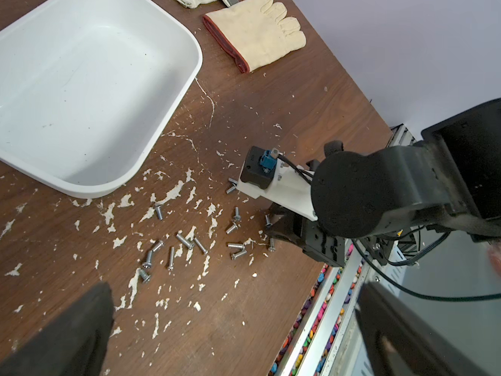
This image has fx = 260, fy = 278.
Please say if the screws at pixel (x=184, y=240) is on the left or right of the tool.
Should be left.
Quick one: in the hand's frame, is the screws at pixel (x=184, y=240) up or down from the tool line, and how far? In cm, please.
The gripper's vertical error to the screws at pixel (x=184, y=240), expressed in its own frame, is 13.2 centimeters down.
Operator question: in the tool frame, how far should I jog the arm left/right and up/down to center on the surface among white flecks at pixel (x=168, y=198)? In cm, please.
To center the surface among white flecks at pixel (x=168, y=198) on the tool axis, the gripper moves 7.7 centimeters left and 10.0 centimeters down.
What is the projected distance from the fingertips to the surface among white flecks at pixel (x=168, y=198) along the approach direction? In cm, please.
19.0 centimeters in the pointing direction.
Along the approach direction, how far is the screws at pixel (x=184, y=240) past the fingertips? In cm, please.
The screws at pixel (x=184, y=240) is 15.8 centimeters ahead.
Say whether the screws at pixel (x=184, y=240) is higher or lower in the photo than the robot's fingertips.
The screws at pixel (x=184, y=240) is higher in the photo.
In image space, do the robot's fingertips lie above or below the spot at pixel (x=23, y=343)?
The robot's fingertips appear above the spot at pixel (x=23, y=343) in the shot.
